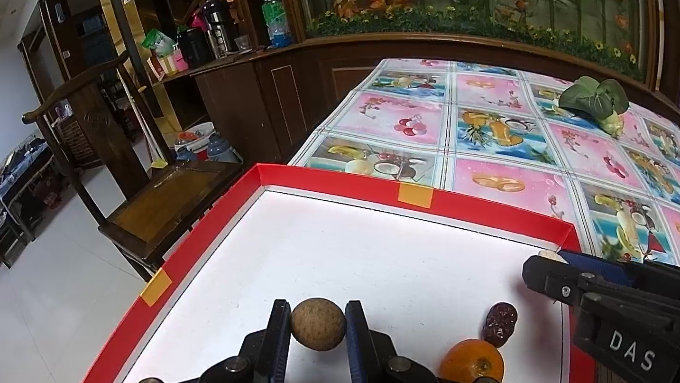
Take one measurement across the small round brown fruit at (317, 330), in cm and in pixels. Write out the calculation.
Physical span ≈ 2.0 cm
Opposite edges: (315, 350), (321, 298)
Apparent span = sqrt((321 - 315)^2 + (350 - 298)^2) = 52 px
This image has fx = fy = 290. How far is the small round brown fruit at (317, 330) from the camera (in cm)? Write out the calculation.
Distance from the camera = focal length * physical span / apparent span = 290 * 2.0 / 52 = 11.2 cm
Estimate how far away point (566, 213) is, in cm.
19.0
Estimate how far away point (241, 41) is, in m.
1.30
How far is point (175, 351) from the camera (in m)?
0.16
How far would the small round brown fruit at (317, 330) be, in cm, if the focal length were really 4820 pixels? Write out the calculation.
Distance from the camera = focal length * physical span / apparent span = 4820 * 2.0 / 52 = 185.4 cm
